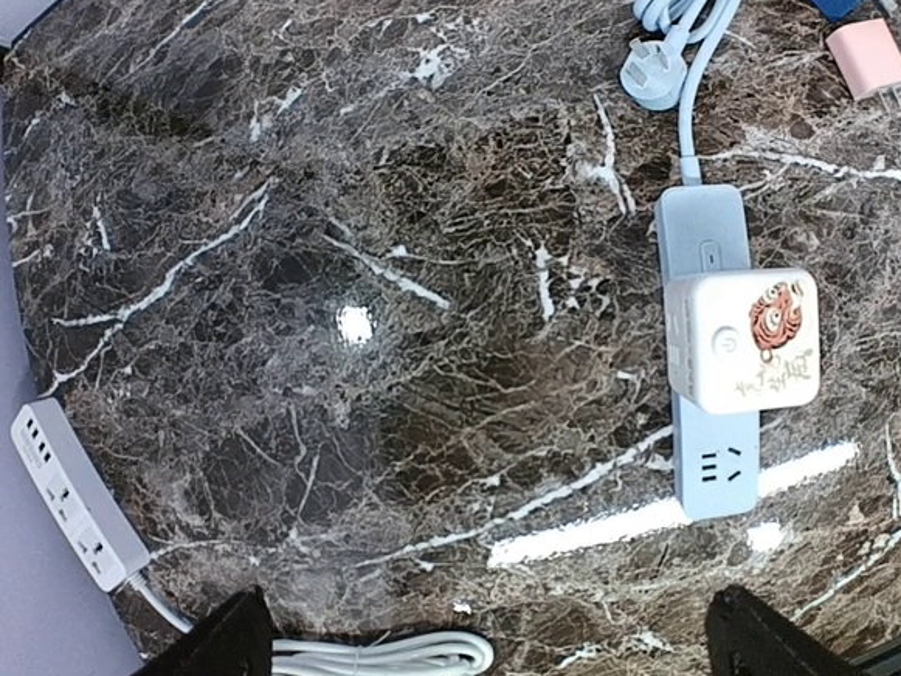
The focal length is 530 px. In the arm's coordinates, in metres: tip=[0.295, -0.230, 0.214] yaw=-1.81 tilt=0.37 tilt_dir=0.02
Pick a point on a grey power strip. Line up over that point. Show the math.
Grey power strip: at (701, 219)
Spot straight below the gripper: (527, 420)
Offset right in the image ≈ 0.089 m
Offset up in the image ≈ 0.106 m
Image right, in the arm's axes = (cos(yaw), sin(yaw)) = (cos(-1.81), sin(-1.81)) = (-0.237, -0.972)
Image up, in the arm's axes = (-sin(yaw), cos(yaw)) = (0.972, -0.237)
Move = offset right × image right + offset up × image up = 0.089 × (-0.237, -0.972) + 0.106 × (0.972, -0.237) = (0.082, -0.112) m
Target = tip + move = (0.295, -0.230) + (0.082, -0.112) = (0.377, -0.342) m
Distance to move = √(0.082² + (-0.112)²) = 0.139 m
Lined up to begin with (within 0.02 m)? 0.139 ≥ 0.02, so no
